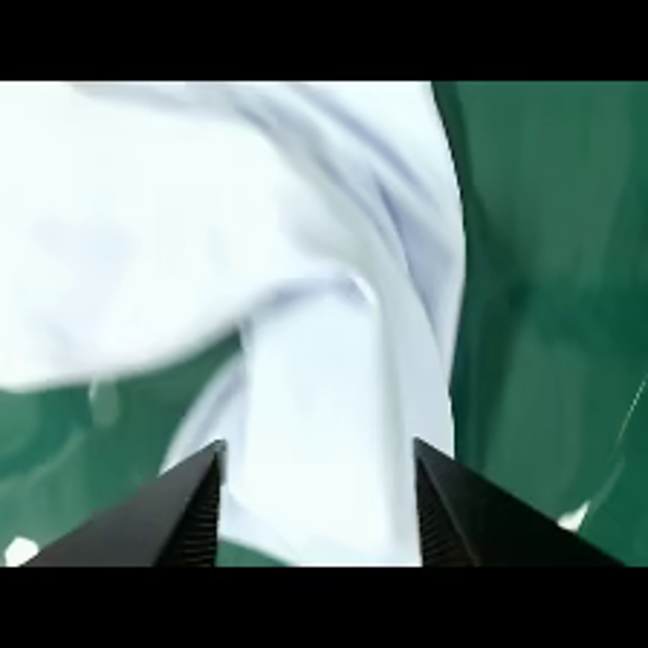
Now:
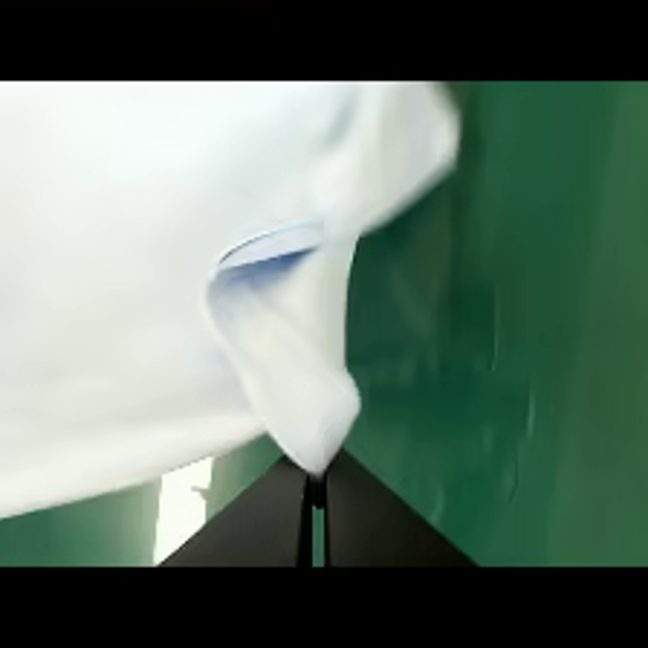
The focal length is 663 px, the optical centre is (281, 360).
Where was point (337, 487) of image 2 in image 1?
on the gripper
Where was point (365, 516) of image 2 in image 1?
on the gripper
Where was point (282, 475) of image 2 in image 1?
on the gripper
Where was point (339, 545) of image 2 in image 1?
on the gripper
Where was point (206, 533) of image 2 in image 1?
on the gripper
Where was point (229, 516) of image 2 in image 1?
on the gripper
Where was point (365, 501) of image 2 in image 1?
on the gripper
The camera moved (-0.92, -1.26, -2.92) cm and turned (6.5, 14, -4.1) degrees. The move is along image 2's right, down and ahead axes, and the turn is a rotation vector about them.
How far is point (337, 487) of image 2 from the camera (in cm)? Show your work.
Same point in image 1: it moves with the camera, so can't triangulate
Depth ≈ 13.9 cm
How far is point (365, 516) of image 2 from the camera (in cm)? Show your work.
Same point in image 1: it moves with the camera, so can't triangulate
Depth ≈ 12.4 cm
